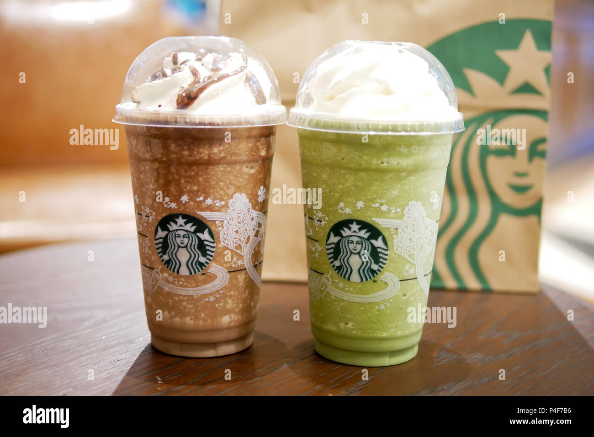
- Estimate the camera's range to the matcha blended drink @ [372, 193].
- From the viewpoint of this photo, the matcha blended drink @ [372, 193] is 49.1 centimeters away.
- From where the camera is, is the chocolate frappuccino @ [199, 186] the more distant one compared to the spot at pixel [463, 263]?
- No
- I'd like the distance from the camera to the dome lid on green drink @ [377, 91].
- The dome lid on green drink @ [377, 91] appears at a camera distance of 49.3 centimeters.
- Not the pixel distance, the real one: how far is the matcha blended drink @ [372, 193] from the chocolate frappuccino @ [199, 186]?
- In the real scene, the matcha blended drink @ [372, 193] and the chocolate frappuccino @ [199, 186] are separated by 9.8 centimeters, point to point.
